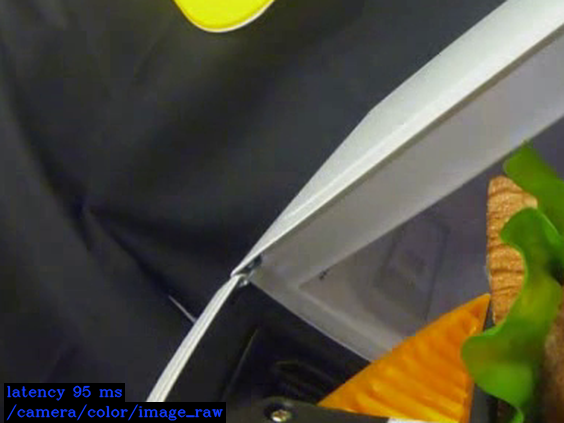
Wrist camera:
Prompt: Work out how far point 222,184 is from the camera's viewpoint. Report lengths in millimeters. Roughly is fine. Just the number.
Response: 714

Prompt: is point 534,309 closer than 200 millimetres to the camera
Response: yep

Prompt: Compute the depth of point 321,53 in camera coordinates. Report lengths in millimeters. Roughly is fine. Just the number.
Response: 519

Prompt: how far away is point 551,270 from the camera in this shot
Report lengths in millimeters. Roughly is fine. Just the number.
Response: 108

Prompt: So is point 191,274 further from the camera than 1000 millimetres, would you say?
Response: nope

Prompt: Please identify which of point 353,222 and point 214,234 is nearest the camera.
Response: point 353,222

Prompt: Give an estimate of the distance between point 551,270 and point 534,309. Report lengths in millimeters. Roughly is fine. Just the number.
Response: 15

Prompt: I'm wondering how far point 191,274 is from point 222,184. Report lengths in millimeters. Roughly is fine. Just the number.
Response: 236

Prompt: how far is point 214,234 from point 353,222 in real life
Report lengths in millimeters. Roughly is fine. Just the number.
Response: 603

